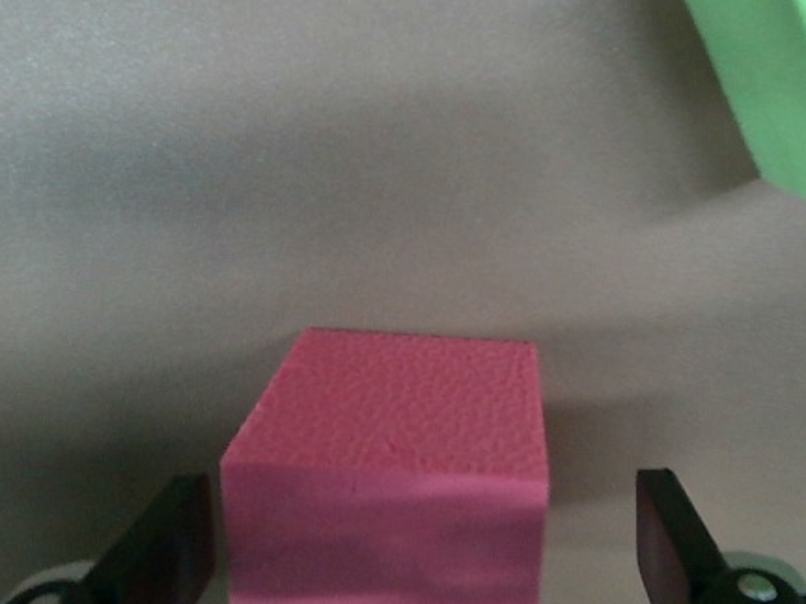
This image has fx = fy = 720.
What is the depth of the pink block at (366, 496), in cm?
12.7
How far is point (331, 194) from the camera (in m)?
0.17
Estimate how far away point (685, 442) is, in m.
0.19
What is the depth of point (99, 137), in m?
0.17
